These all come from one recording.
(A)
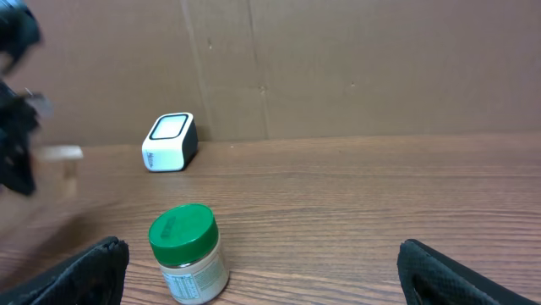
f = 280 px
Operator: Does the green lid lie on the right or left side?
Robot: Left.
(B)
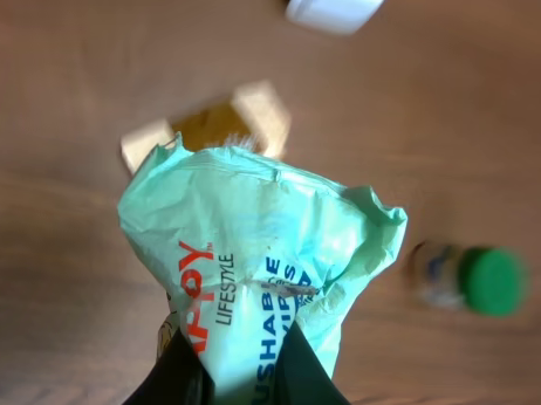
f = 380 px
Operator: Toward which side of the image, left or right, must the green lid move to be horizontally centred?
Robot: Left.
